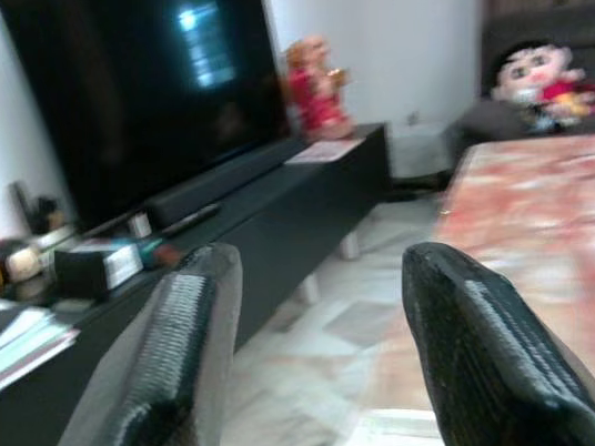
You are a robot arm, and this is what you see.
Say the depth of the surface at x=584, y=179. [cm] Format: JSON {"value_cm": 57.1}
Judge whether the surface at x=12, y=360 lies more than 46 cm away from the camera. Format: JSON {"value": true}
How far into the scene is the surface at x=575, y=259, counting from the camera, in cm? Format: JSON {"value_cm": 40.5}
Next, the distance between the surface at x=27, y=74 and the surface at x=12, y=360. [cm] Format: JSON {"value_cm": 56.5}
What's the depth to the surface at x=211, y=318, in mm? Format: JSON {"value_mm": 66}
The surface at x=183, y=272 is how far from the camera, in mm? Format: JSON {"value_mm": 74}
